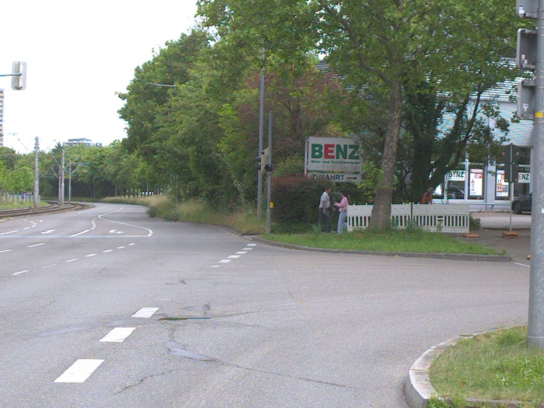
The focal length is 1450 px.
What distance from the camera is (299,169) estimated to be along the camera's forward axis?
54529mm

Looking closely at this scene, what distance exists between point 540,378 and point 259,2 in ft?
102

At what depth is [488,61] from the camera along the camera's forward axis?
42389mm

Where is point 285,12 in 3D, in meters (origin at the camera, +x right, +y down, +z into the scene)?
(0.37, -5.46, 41.63)

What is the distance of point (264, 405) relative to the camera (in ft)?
34.9

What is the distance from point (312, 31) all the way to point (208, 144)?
26.3m

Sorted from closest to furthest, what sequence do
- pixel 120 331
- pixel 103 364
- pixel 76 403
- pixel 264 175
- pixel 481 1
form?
pixel 76 403 < pixel 103 364 < pixel 120 331 < pixel 481 1 < pixel 264 175

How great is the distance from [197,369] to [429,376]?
239 cm

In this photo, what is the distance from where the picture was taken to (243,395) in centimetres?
1108

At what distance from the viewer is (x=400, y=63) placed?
165 feet

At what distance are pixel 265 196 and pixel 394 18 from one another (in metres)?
15.7

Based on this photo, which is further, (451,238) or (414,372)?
(451,238)

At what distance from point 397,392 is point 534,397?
4.82 ft

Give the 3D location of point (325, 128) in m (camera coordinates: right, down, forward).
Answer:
(1.90, -2.68, 51.63)

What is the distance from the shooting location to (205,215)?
76.8 m

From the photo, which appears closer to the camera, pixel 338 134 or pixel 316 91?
pixel 316 91

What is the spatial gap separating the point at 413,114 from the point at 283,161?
6334 millimetres

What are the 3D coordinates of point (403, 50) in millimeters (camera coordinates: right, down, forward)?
(4219, -4897, 46576)

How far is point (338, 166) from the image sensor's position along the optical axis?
5424 cm

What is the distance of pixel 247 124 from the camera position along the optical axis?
193 ft

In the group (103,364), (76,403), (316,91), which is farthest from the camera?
(316,91)

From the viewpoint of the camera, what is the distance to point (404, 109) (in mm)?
45753

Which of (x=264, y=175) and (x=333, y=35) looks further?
(x=264, y=175)
